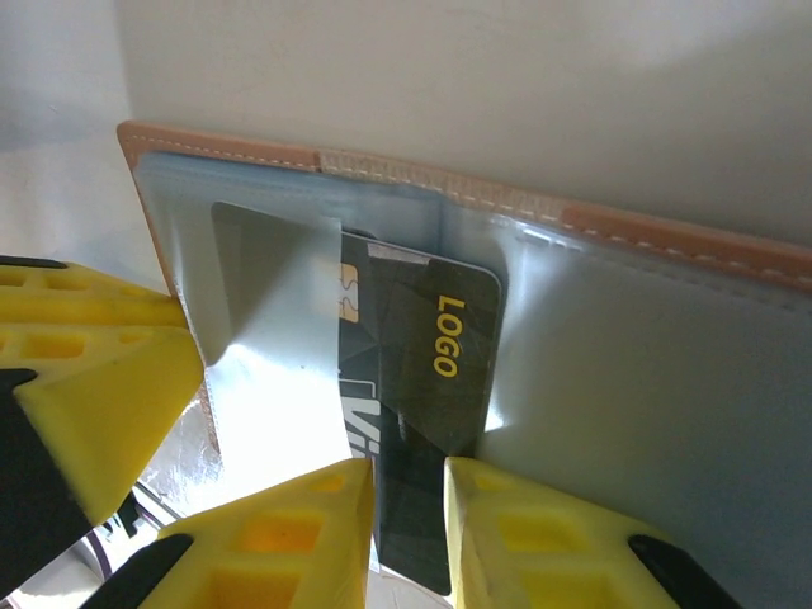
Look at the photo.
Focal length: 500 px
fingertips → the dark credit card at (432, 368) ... 0.026 metres
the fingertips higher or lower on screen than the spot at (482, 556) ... higher
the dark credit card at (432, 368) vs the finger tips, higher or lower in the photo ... higher
